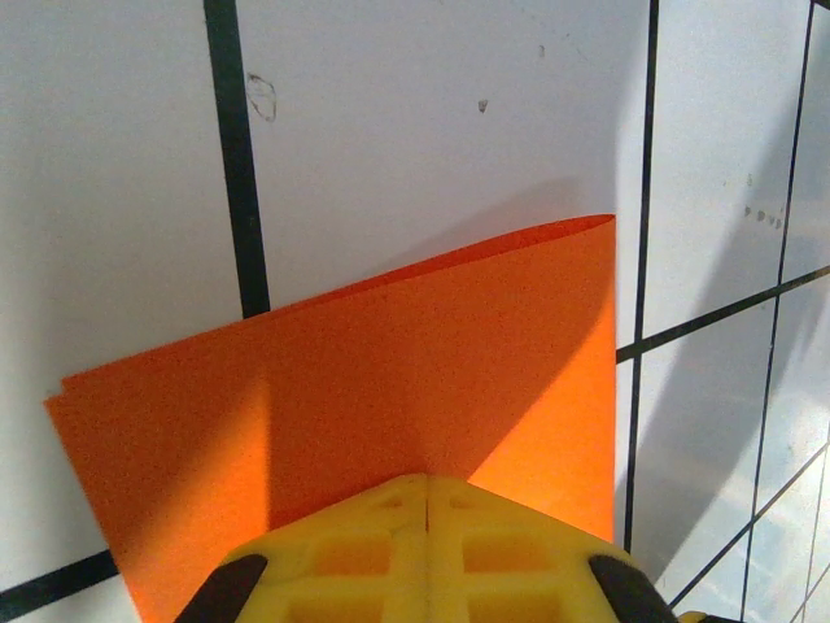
**Question:** Where does the white tile at x=728, y=55 sit laterally compared with the fingertips (cm)?
**Answer:** right by 8.5 centimetres

**Question:** How far are the pincers' tips from the partly orange paper sheet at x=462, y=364 (cm)?
**Answer:** approximately 2.6 centimetres

**Question:** Depth of the white tile at x=728, y=55 from the viewer (cm)?
**Answer:** approximately 14.0 centimetres

**Question:** Determine the vertical component, in the gripper camera image, of the white tile at x=728, y=55's offset from the gripper's pointing line. I need it in cm.
**Answer:** up by 7.4 centimetres

